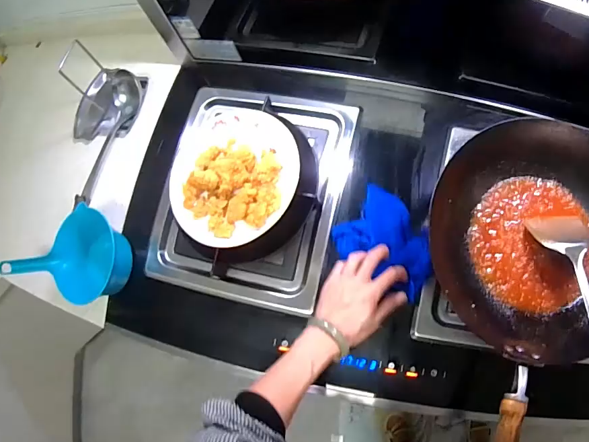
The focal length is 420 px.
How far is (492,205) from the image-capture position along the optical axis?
1.720ft

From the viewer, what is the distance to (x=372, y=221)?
59.6cm

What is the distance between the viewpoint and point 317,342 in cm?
49.3

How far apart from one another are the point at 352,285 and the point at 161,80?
1.784 feet

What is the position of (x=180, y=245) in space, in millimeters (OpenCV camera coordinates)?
(-195, 37, 679)

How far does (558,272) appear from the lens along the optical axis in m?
0.484

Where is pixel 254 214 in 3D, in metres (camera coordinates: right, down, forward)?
(-0.056, -0.009, 0.581)

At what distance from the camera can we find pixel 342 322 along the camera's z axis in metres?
0.520

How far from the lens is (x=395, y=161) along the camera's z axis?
24.39 inches

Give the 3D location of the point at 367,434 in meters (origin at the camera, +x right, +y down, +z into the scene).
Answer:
(0.201, 0.712, 1.250)

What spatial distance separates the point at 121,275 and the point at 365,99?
49.8cm

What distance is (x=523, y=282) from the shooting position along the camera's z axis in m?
0.494

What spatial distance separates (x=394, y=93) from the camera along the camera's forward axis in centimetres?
66.3

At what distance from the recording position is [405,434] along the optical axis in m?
1.205
